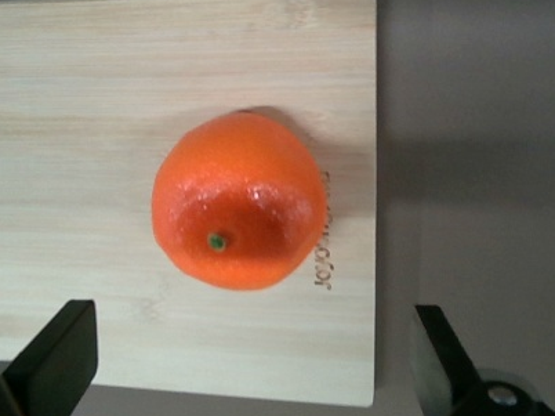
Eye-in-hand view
1. How distant is the glossy red-orange mandarin from the gripper fingertips, in inches? No need to be exact. Leave out the unit.
2
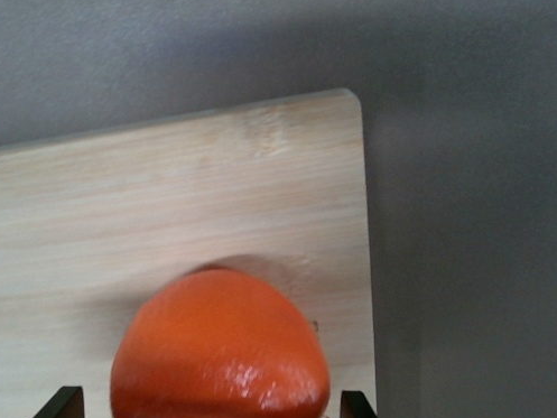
2. How distant is the orange from the gripper fingertips, in inches? No need to be exact. Leave out the unit.
2
